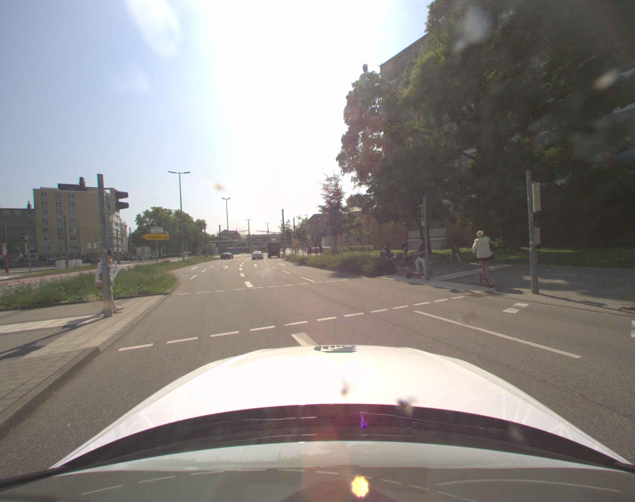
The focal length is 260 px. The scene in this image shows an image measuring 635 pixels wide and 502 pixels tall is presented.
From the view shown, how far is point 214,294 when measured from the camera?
32.7 feet

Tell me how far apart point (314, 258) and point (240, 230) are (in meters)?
38.8

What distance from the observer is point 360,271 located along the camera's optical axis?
48.0 ft

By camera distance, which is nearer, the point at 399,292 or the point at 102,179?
the point at 102,179

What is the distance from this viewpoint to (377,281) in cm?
1188

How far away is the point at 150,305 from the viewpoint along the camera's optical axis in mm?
8232

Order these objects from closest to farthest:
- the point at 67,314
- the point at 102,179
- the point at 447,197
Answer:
the point at 102,179 < the point at 67,314 < the point at 447,197

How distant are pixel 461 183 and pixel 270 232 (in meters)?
49.1

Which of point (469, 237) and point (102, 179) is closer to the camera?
point (102, 179)

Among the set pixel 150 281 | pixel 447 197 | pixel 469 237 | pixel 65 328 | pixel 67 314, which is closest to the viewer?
pixel 65 328

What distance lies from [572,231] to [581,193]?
6292 millimetres

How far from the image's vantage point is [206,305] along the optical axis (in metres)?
7.89

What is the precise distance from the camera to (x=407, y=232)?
3625 cm

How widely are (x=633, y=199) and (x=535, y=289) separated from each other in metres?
16.7

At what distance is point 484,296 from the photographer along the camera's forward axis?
740cm

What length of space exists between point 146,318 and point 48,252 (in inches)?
4297

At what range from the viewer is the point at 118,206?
22.1ft

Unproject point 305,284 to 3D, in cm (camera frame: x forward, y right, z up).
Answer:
(1176, -52, -150)

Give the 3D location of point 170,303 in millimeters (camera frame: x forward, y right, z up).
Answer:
(8465, -4632, -1631)

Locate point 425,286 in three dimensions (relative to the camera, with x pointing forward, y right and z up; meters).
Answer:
(9.62, 4.12, -1.34)

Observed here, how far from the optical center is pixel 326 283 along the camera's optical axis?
1168 centimetres

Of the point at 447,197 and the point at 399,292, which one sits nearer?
the point at 399,292

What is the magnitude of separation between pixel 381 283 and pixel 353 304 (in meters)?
4.17
